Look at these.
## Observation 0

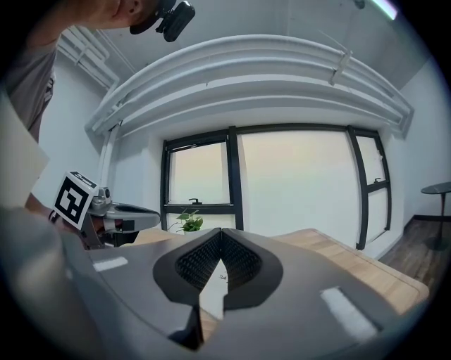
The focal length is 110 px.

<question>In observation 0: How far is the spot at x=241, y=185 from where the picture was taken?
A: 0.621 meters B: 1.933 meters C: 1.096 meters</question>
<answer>C</answer>
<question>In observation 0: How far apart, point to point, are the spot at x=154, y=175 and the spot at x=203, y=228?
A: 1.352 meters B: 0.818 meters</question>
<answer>B</answer>
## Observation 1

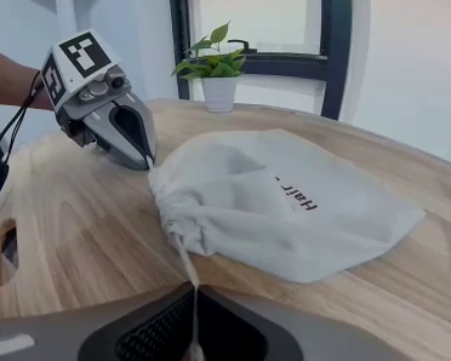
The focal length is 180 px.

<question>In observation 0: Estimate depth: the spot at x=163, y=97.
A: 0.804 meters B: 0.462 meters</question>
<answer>A</answer>
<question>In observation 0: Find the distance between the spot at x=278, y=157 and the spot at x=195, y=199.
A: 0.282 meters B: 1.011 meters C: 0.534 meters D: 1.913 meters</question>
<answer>B</answer>
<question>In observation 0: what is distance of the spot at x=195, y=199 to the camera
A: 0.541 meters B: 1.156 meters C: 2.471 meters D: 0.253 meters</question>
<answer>B</answer>
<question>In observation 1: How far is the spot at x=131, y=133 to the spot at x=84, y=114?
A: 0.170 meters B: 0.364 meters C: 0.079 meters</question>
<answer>C</answer>
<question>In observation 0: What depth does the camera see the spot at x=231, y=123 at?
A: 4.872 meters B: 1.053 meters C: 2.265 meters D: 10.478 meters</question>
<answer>B</answer>
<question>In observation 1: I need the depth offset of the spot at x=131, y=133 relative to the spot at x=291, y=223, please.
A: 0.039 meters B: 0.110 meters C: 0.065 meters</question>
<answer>B</answer>
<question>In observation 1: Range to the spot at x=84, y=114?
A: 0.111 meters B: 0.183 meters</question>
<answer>B</answer>
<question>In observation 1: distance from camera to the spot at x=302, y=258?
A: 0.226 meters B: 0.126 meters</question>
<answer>B</answer>
